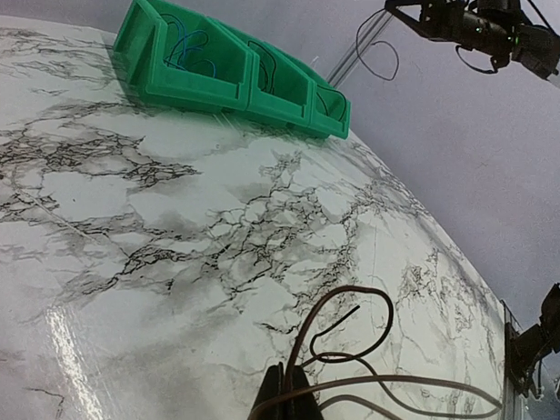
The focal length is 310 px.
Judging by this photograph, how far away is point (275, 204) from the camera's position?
0.28m

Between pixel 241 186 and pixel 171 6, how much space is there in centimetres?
27.5

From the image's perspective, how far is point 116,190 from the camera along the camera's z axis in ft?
0.58

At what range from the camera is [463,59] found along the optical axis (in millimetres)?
596

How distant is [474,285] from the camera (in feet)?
1.60

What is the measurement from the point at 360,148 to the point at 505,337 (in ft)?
1.59

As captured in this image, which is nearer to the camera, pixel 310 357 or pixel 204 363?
pixel 204 363

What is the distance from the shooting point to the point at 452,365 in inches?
10.00

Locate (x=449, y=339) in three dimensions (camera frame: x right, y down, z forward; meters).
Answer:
(0.192, 0.145, 0.289)

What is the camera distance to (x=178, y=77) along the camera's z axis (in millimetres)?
261

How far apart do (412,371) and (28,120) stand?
35.7 cm

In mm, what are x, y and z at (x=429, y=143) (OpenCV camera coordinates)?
(362, -164, 674)

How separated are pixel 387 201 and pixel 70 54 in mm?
503

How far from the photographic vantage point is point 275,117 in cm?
37.0

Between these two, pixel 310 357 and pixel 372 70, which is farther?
pixel 372 70

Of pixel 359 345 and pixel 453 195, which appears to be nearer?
pixel 359 345

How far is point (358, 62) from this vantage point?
773 millimetres
